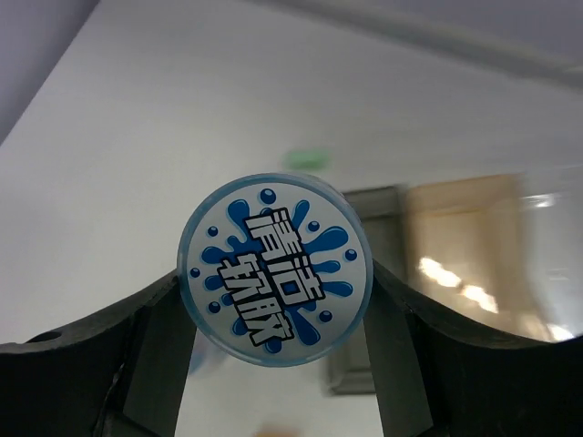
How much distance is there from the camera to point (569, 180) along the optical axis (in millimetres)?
311

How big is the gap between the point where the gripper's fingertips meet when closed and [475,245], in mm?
213

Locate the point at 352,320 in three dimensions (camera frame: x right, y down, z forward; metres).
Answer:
(0.018, 0.031, 0.113)

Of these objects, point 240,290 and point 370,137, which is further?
point 370,137

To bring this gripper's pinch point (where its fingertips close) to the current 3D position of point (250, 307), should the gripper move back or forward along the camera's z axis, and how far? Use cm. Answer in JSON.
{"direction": "back", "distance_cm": 3.3}

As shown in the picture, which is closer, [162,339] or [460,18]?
[162,339]

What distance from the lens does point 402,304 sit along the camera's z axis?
94mm

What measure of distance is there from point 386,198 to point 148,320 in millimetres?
276

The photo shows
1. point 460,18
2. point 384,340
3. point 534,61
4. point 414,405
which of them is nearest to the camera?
point 414,405

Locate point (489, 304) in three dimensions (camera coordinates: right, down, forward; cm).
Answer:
(15.2, 6.5, 27.7)

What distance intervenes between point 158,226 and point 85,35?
31.7cm

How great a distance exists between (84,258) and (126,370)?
389mm

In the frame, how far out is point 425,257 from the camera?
316 millimetres

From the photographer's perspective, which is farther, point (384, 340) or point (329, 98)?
point (329, 98)

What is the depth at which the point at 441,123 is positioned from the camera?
1.185 feet

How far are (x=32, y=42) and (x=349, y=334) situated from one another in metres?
0.601

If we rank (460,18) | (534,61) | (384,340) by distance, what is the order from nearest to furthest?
(384,340), (534,61), (460,18)

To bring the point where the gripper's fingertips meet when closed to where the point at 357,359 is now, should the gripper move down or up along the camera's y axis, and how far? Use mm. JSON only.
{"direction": "down", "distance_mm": 106}

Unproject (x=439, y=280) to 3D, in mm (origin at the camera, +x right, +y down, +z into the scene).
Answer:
(123, 50, 303)

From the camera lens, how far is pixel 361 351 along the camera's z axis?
32.6cm

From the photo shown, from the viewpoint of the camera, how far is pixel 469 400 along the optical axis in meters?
0.057

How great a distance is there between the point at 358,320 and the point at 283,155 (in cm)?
29.6

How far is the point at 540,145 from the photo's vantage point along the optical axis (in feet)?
1.102

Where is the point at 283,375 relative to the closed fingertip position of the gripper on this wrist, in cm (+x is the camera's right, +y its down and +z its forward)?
(-0.4, 12.5, 18.5)

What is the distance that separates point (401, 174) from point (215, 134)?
8.33 inches

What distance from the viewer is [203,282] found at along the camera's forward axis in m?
0.117

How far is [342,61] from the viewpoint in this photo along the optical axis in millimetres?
402
